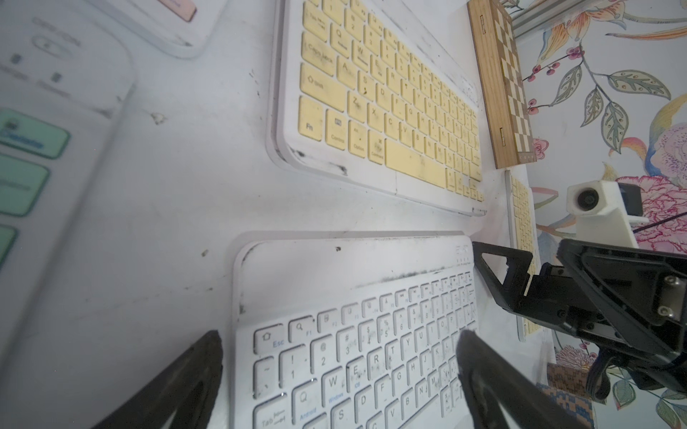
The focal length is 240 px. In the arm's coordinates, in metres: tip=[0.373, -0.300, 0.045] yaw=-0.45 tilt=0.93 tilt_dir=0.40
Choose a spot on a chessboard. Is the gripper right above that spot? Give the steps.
Chessboard: at (490, 18)
Going straight down, the gripper lands at: (301, 329)
Gap right in the picture ≈ 0.286 m
Gap up in the picture ≈ 0.345 m
Picture right, in the arm's axes = (cos(yaw), sin(yaw)) = (cos(-0.45), sin(-0.45)) = (0.900, -0.435)
Picture up, in the arm's axes = (-sin(yaw), cos(yaw)) = (0.435, 0.900)
Move = gap right × picture right + gap up × picture up = 0.286 × (0.900, -0.435) + 0.345 × (0.435, 0.900) = (0.407, 0.186) m
Target = tip + move = (0.373, -0.300) + (0.407, 0.186) = (0.780, -0.114) m
Length of the move = √(0.407² + 0.186²) = 0.447 m
Lined up (within 0.02 m)? 0.447 ≥ 0.02, so no
